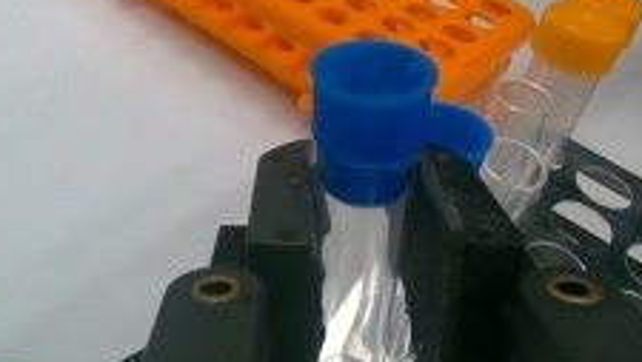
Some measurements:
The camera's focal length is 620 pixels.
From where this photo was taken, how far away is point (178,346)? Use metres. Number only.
0.063
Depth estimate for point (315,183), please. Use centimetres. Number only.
9.8
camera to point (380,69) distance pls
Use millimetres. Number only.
94
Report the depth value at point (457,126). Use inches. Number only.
3.9
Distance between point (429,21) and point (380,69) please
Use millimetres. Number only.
227
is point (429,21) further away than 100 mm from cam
Yes.
